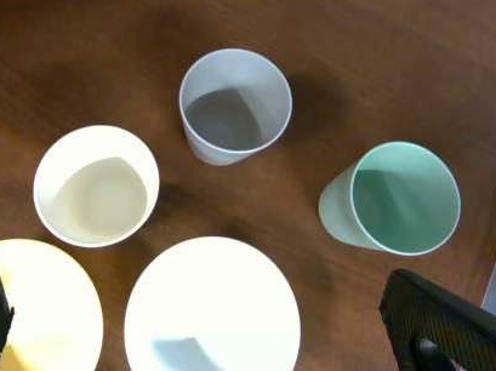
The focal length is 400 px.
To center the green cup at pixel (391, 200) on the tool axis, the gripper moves 16.0 cm right and 10.7 cm down.
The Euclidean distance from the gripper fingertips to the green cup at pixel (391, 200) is 28.3 cm.
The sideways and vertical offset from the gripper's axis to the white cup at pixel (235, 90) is 3.0 cm right and 2.3 cm down.
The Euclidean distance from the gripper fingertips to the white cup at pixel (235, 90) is 24.6 cm.
